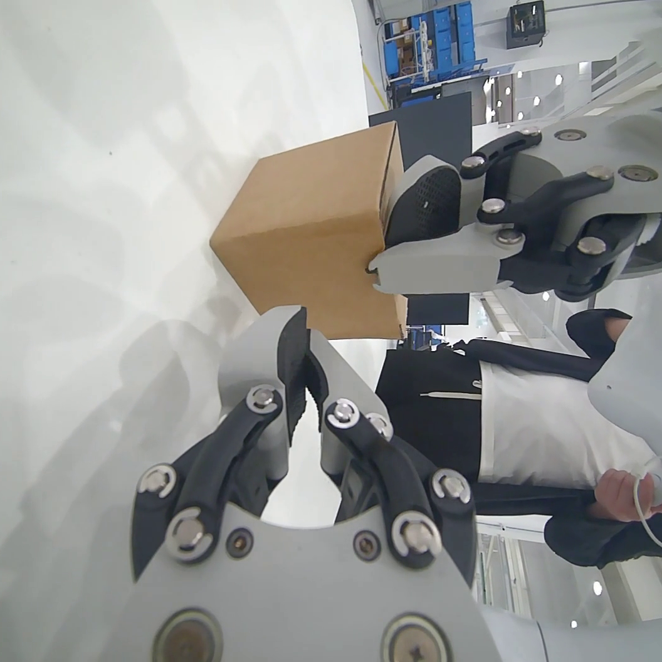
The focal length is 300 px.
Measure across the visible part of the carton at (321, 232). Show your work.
Real size ≈ 8.5 cm
Edge pixels: (211, 236), (383, 231)
Size in the image = sqrt((383 - 211)^2 + (236 - 231)^2) = 172 px
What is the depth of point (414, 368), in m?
0.792
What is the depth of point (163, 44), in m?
0.122
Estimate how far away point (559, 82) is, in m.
5.781
